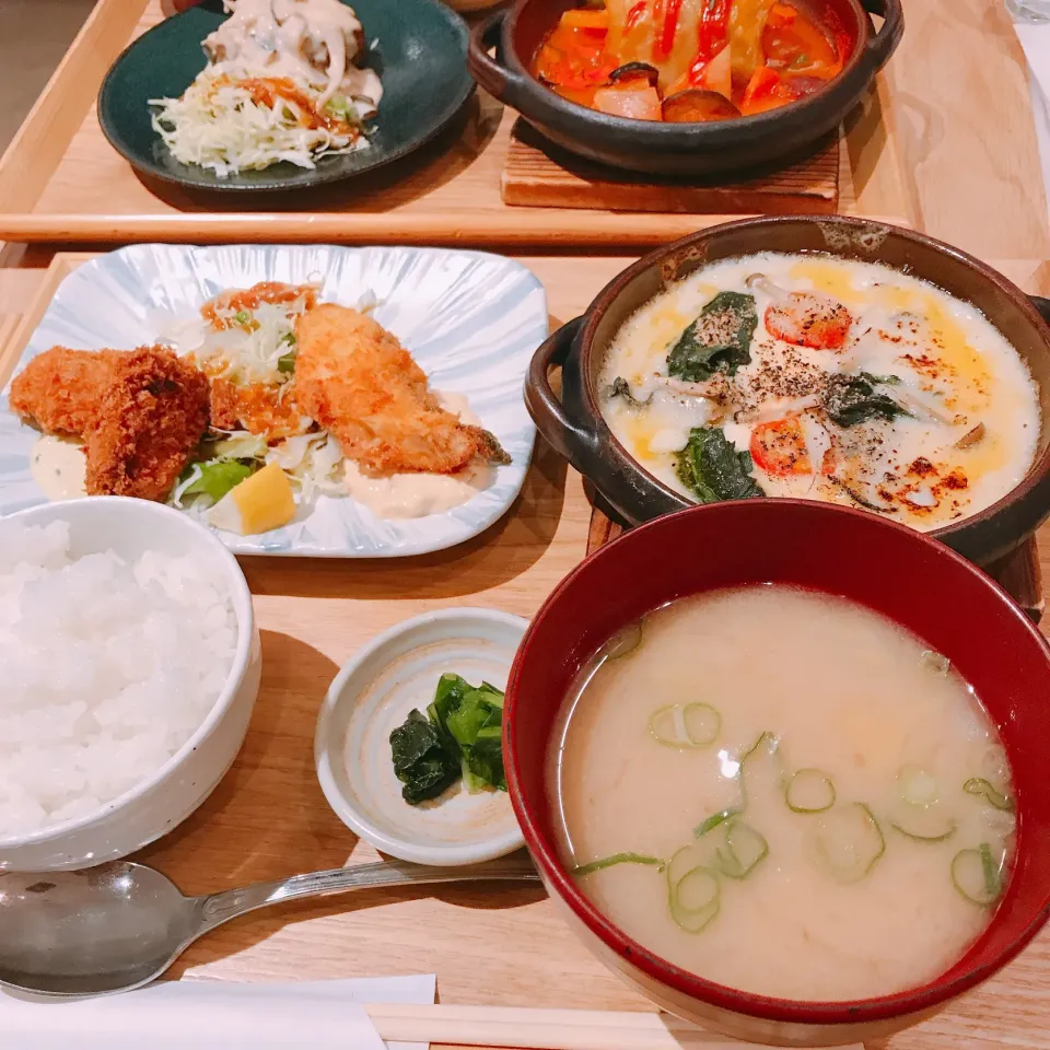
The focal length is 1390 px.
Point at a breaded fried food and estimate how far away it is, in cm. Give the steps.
Position in the image: (378, 399)
Endpoints: (295, 327), (462, 467)
Apparent size = sqrt((462 - 295)**2 + (467 - 327)**2) = 218 px
Actual size ~ 7.7 cm
Depth = focal length * actual size / apparent size = 1390 * 7.7 / 218 = 49.1 cm
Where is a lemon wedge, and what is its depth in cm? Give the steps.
Position in the image: (256, 503)
Endpoints: (212, 524), (291, 486)
Apparent size = sqrt((291 - 212)**2 + (524 - 486)**2) = 88 px
Actual size ~ 2.9 cm
Depth = focal length * actual size / apparent size = 1390 * 2.9 / 88 = 45.8 cm
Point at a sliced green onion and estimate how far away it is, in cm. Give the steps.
Position in the image: (618, 861)
Endpoints: (572, 870), (665, 861)
Apparent size = sqrt((665 - 572)**2 + (870 - 861)**2) = 93 px
Actual size ~ 2.3 cm
Depth = focal length * actual size / apparent size = 1390 * 2.3 / 93 = 34.4 cm
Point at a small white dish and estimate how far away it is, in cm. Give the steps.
Position in the image: (386, 709)
Endpoints: (404, 860), (426, 613)
Apparent size = sqrt((426 - 404)**2 + (860 - 613)**2) = 248 px
Actual size ~ 7.4 cm
Depth = focal length * actual size / apparent size = 1390 * 7.4 / 248 = 41.5 cm
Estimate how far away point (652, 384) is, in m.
0.466
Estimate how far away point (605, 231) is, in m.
0.553
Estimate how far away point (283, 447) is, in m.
0.497
